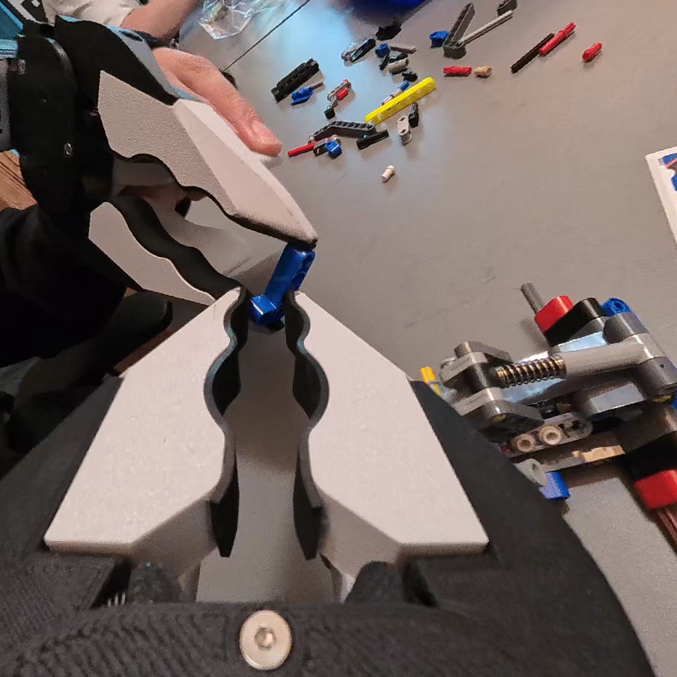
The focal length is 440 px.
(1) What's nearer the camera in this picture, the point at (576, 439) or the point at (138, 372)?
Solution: That's the point at (138, 372).
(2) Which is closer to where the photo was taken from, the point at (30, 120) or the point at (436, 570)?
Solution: The point at (436, 570) is closest.
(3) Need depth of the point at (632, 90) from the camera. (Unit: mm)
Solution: Depth: 256 millimetres.
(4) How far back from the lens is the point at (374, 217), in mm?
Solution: Around 293 millimetres.
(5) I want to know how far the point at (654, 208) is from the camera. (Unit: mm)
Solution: Roughly 211 millimetres from the viewpoint.
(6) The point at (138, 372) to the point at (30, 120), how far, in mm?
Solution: Around 161 millimetres, point to point.
